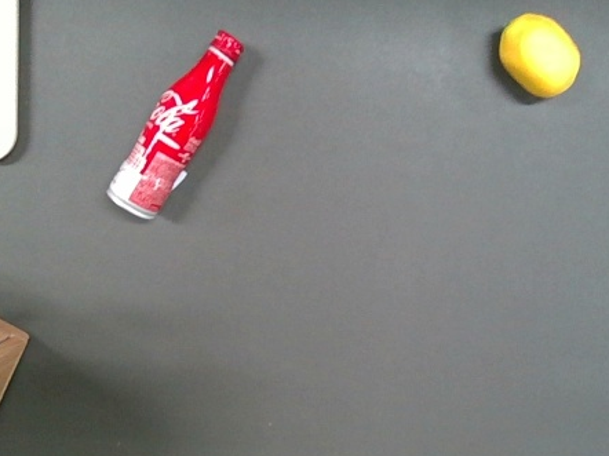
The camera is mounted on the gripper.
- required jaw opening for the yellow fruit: 7.8 cm
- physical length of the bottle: 18.4 cm
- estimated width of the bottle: 5.0 cm
